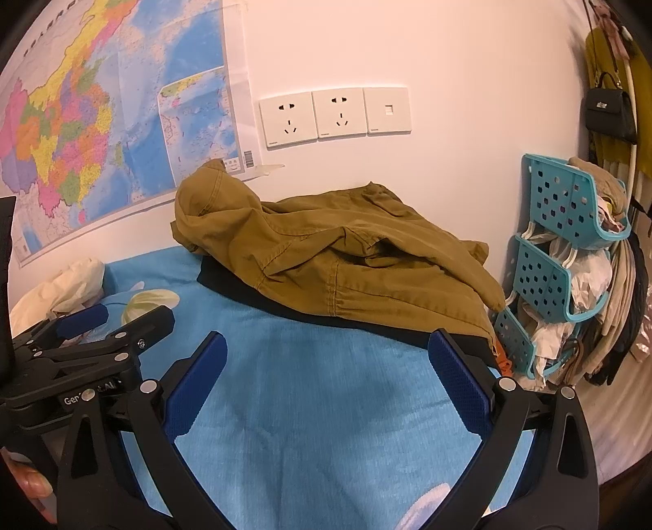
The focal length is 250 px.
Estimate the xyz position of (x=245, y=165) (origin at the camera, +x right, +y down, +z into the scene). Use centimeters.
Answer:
(-12.0, -15.0, 34.2)

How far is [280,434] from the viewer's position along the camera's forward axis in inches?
5.95

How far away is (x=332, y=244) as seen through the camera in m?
0.251

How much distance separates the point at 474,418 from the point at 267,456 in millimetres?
143

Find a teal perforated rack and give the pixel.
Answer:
(567, 261)

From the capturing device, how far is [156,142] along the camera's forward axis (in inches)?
12.89

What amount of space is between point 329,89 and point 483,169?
0.282 m

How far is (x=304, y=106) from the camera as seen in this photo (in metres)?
0.312

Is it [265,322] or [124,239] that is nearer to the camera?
[265,322]

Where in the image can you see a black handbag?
(611,108)

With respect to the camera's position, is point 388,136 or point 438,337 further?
point 388,136

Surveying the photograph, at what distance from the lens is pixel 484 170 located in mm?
339

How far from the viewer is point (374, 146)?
0.332 meters

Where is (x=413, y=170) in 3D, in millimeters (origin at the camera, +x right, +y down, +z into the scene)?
(133, -145, 343)

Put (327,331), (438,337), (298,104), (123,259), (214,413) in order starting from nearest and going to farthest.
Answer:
(438,337) → (214,413) → (327,331) → (298,104) → (123,259)

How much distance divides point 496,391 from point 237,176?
386mm

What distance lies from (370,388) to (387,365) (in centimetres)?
2.8

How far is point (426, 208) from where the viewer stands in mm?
363

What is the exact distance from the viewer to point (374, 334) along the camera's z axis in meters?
0.234
